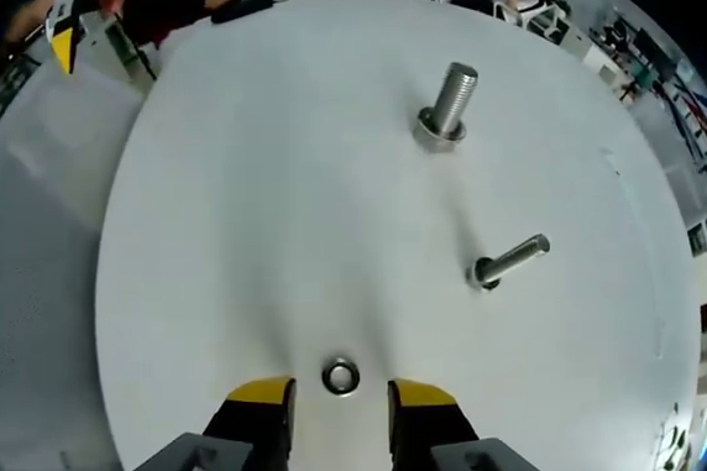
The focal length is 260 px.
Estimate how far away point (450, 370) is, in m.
0.126
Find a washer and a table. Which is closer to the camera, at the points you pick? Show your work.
Washer: pixel (341, 375), depth ≈ 12.7 cm
Table: pixel (236, 213), depth ≈ 15.4 cm
Comparison: 12.7 < 15.4
Answer: washer
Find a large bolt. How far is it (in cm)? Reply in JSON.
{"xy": [448, 100], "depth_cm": 12.4}
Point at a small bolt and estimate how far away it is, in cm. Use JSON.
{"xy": [508, 260], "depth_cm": 10.8}
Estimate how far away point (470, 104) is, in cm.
18.2
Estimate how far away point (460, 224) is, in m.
0.149
